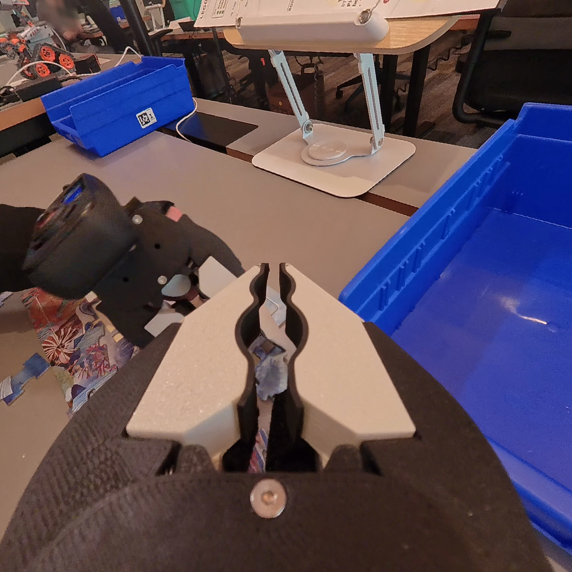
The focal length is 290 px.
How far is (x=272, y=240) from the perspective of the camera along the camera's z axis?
1.219 ft

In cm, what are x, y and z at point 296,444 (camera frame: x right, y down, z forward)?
(0.6, 11.6, 21.2)

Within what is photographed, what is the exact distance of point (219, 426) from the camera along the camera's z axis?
2.57 inches

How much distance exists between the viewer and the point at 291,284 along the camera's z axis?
11.6 centimetres

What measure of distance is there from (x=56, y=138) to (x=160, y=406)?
3.415 ft

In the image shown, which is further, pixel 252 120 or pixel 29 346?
pixel 252 120

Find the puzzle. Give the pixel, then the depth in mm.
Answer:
(73, 335), 314 mm

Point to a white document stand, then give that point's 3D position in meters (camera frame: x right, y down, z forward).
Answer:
[331, 156], at (0.068, -0.198, 0.464)

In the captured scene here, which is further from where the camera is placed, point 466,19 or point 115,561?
point 466,19

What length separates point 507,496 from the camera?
0.06 metres

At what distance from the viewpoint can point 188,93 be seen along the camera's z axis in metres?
0.72

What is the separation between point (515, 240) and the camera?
31.1 cm

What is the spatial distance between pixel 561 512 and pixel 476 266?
0.21 m

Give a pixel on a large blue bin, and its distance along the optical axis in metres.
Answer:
(510, 304), 0.263 metres

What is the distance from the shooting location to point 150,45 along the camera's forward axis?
105.0cm

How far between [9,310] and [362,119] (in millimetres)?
2533

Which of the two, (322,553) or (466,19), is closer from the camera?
(322,553)

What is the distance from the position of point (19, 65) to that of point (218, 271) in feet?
3.89

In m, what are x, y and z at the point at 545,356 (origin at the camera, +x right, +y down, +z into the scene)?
(0.194, 0.054, 0.230)

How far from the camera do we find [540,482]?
5.63 inches
